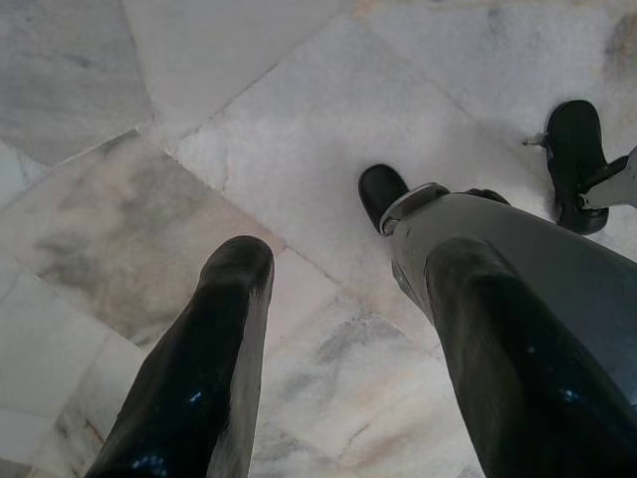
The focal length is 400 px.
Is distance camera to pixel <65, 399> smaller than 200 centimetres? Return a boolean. True
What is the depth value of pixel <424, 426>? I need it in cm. 67.1 centimetres from the camera.
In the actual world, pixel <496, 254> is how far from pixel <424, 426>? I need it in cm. My estimate is 67.4 centimetres.
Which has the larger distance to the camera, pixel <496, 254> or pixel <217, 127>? Pixel <217, 127>, I'd say.
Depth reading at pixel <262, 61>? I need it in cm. It's 54.2 centimetres away.
